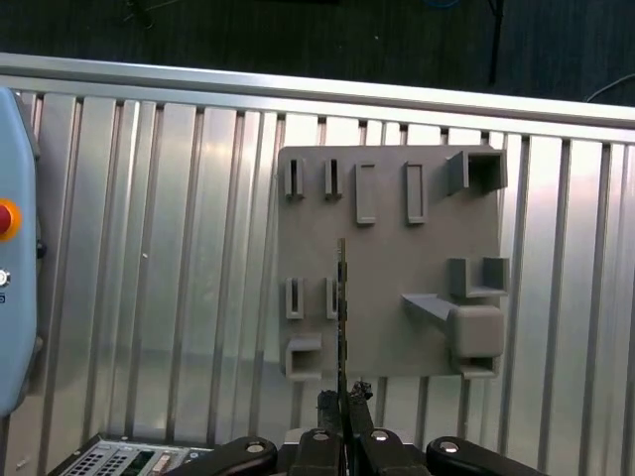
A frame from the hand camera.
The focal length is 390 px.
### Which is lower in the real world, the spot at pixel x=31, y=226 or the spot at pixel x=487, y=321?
spot at pixel x=31, y=226

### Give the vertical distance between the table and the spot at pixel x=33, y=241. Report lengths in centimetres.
3.5

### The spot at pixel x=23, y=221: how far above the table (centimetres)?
4.0

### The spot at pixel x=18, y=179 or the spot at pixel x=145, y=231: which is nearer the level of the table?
spot at pixel x=145, y=231

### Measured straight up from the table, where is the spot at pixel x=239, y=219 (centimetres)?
0.0

